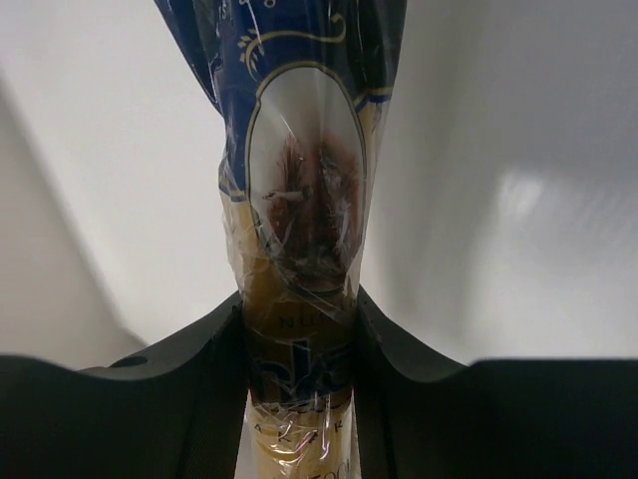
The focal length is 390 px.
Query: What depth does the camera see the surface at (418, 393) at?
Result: 45 mm
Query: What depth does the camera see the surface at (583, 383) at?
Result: 33 mm
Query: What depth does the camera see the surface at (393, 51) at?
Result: 83 mm
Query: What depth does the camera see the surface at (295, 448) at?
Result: 111 mm
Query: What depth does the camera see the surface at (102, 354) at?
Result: 677 mm
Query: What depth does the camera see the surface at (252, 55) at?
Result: 73 mm
